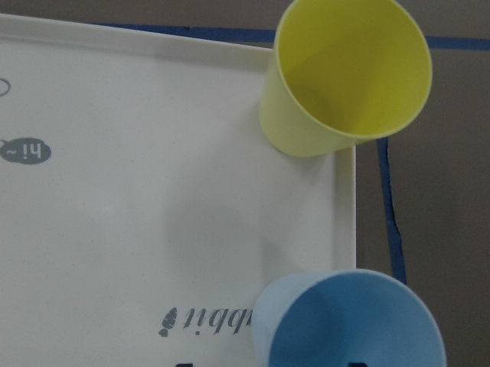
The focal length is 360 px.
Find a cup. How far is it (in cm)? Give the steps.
Pixel: (356, 317)
Endpoints: (252, 318), (432, 318)
Span in the image = 432 - 252 = 180 px
Real span ≈ 9.4 cm
Depth = focal length · real span / span in the image = 360 · 9.4 / 180 = 18.8 cm
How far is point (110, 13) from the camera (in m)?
0.23
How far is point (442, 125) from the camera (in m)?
0.27
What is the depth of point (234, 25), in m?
0.25
